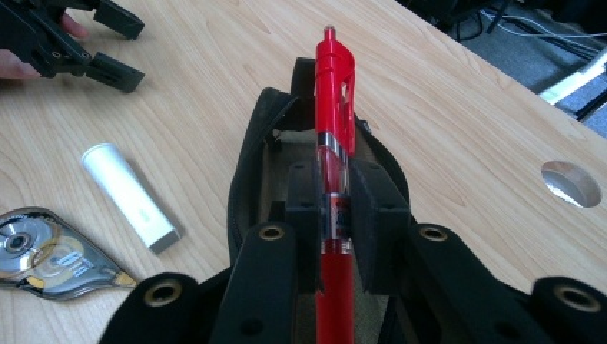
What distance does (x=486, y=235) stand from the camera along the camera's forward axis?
0.236m

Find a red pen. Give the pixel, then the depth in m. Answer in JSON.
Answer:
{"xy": [334, 129], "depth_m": 0.134}

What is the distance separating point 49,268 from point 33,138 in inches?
4.98

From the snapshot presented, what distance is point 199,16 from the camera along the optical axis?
366mm

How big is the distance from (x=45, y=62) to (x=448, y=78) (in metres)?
0.369

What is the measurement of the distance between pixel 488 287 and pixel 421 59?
352mm

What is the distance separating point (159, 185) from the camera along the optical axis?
235mm

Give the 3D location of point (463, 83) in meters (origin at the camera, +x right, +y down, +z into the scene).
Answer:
(0.175, -0.096, 0.338)

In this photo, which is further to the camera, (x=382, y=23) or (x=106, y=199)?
(x=382, y=23)

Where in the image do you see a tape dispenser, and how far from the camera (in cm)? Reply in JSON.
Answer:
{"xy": [49, 254], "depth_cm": 18.6}

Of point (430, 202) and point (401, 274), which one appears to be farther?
point (430, 202)

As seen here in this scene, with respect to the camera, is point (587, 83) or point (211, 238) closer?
point (211, 238)

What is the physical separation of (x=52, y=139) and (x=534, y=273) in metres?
0.384

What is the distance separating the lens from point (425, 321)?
65 mm

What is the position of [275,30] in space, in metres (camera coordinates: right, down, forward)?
(-0.032, -0.164, 0.363)

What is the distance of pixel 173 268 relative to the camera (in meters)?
0.202

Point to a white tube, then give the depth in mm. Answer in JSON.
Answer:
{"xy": [129, 195], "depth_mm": 205}

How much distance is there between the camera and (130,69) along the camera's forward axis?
27.0 centimetres

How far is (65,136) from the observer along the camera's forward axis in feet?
0.829

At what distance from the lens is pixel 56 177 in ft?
0.758
